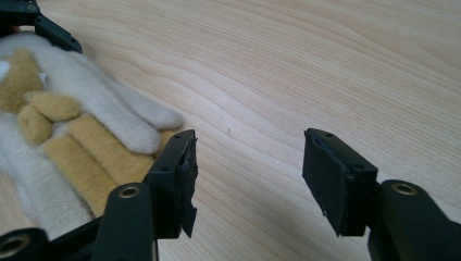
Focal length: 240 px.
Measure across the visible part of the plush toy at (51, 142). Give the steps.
Physical span ≈ 10.2 cm
Edge pixels: (19, 196), (98, 68)
Span in pixels = sqrt((98 - 19)^2 + (196 - 68)^2) = 150 px
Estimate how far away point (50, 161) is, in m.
0.137
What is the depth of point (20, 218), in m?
0.152
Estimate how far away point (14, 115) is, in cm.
14.4
